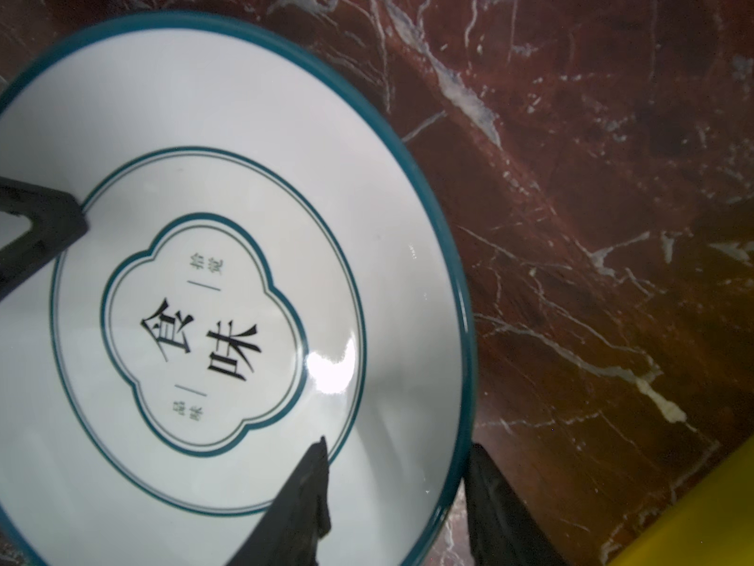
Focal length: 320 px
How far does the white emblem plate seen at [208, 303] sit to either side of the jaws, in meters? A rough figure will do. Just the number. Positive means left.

0.07

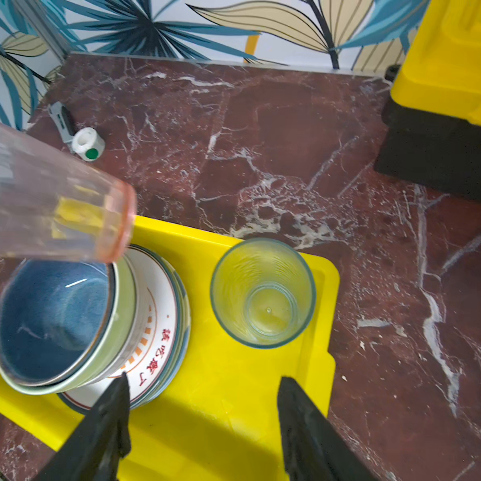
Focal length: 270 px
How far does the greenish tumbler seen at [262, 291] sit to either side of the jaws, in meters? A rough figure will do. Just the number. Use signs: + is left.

-0.08

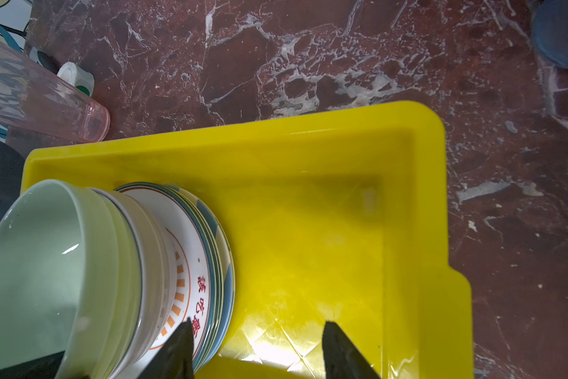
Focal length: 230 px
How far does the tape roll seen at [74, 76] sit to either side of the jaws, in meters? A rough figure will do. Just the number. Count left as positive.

0.27

